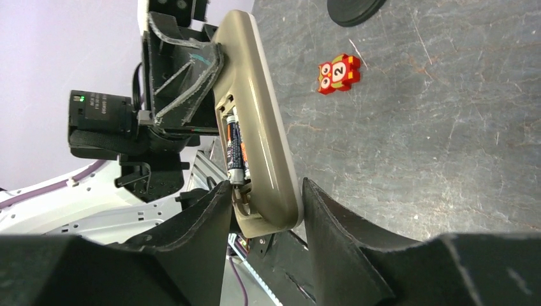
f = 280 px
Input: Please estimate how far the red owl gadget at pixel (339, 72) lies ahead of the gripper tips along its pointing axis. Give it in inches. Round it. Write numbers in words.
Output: eleven inches
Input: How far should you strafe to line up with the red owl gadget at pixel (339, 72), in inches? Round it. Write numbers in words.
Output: right: four inches
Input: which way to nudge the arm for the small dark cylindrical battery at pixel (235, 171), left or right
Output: left
